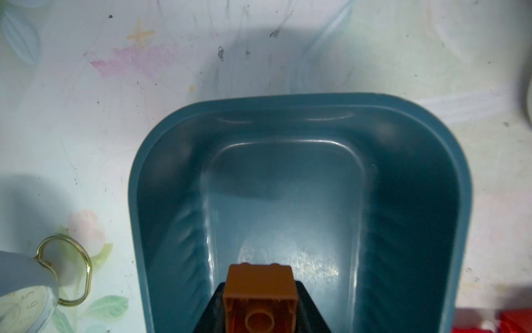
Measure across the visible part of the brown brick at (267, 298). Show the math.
Actual size ≈ 3.1 cm
Edges: (222, 298), (298, 298)
Apparent size = 298 - 222 = 76 px
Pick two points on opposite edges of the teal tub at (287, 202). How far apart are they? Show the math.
Actual size ≈ 16.3 cm
Edges: (130, 213), (470, 213)
Apparent size = 470 - 130 = 340 px
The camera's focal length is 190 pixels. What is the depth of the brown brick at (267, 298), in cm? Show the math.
Depth = focal length * actual size / apparent size = 190 * 3.1 / 76 = 7.8 cm
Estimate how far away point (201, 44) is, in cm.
14.3
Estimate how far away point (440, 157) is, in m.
0.082
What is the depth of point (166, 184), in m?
0.118
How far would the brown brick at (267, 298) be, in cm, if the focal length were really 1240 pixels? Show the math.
Depth = focal length * actual size / apparent size = 1240 * 3.1 / 76 = 50.6 cm
